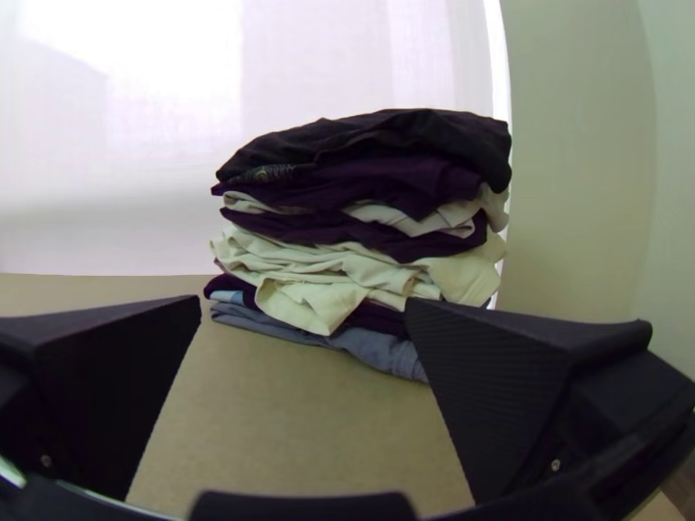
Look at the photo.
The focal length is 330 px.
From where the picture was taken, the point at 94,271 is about 53.5 cm away.
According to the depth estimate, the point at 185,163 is 52.2 cm from the camera.
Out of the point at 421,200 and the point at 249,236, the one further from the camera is the point at 249,236.
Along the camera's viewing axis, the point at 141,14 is 40.2 cm out.
